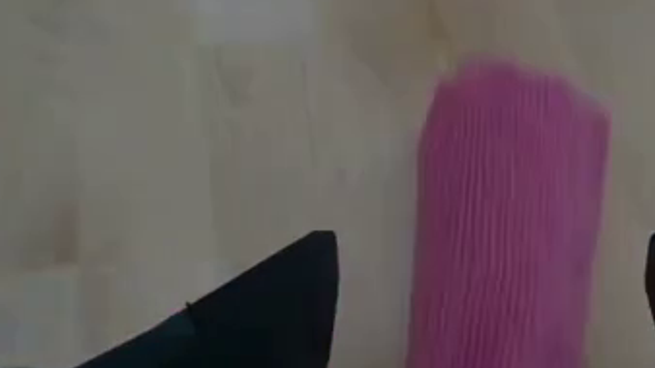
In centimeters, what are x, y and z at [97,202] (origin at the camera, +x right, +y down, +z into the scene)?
(-7.5, 0.6, 22.5)

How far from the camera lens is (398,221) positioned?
0.677 ft

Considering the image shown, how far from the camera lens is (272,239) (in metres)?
0.211

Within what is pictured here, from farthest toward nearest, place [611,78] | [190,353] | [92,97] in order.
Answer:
[92,97] → [611,78] → [190,353]

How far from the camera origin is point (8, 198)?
0.230 m

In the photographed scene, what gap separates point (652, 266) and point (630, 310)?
101mm

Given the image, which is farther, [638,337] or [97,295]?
[97,295]

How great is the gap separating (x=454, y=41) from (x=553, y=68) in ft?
0.123

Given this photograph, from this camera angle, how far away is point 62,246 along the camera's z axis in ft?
0.725

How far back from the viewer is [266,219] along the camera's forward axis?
0.213m

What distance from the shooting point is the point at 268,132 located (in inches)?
8.81

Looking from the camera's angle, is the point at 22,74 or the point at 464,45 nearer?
the point at 464,45

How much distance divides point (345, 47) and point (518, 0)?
0.068 meters

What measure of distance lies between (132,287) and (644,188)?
0.170 metres

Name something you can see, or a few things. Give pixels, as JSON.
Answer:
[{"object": "bandage", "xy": [508, 283]}]

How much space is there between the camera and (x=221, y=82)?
233 millimetres

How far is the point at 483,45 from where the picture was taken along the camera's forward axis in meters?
0.223

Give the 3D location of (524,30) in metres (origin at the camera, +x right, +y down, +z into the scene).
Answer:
(0.073, -0.057, 0.223)
